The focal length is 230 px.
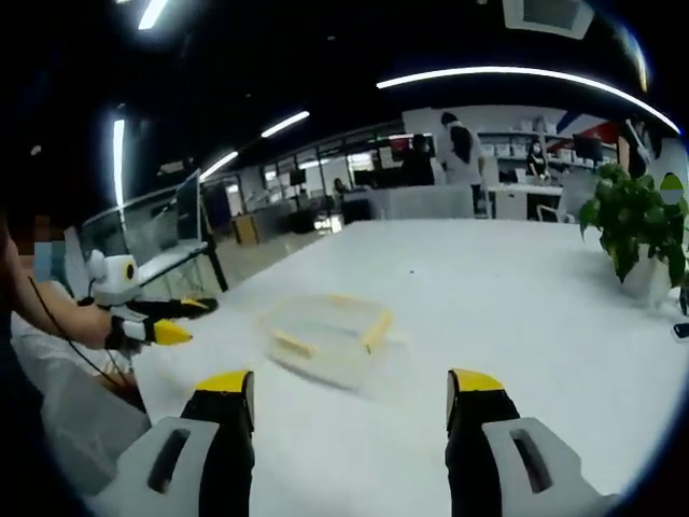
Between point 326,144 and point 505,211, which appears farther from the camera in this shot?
point 326,144

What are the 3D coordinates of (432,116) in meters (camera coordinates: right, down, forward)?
(1.993, -3.511, 4.303)

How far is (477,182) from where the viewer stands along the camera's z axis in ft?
6.750

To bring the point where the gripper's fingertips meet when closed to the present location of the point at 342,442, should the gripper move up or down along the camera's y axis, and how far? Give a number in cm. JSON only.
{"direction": "down", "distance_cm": 13.0}

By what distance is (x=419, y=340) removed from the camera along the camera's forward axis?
12.48 inches

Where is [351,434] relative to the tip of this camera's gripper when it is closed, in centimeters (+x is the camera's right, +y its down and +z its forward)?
(-0.7, 12.5, 6.7)

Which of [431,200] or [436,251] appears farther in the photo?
[431,200]

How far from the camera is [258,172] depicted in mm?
5291

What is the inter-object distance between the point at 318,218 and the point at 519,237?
5.023 m

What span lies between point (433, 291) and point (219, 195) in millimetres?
5890

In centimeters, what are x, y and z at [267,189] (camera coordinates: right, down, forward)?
(-201.9, -192.3, 528.2)

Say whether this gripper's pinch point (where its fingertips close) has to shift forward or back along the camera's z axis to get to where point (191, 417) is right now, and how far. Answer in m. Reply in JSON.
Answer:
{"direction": "back", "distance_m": 0.072}

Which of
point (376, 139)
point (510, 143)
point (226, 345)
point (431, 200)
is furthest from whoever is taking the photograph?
point (376, 139)

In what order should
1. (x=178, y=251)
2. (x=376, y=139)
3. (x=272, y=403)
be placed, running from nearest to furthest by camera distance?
(x=272, y=403) → (x=178, y=251) → (x=376, y=139)

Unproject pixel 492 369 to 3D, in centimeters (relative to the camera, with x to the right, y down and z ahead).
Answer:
(18.4, 13.3, 22.7)

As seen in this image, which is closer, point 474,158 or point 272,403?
point 272,403

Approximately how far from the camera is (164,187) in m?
3.875

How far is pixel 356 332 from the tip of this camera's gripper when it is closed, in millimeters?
246

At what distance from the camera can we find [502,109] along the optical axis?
3.297 meters

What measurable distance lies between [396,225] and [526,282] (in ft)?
2.263

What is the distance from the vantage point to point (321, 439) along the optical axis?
192mm

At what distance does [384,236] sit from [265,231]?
14.616 ft

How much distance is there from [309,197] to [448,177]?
3866 millimetres

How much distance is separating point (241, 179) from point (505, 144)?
6363 millimetres

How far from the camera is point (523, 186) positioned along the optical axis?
85.17 inches

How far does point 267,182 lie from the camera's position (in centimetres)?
539.9

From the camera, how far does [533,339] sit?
243 mm
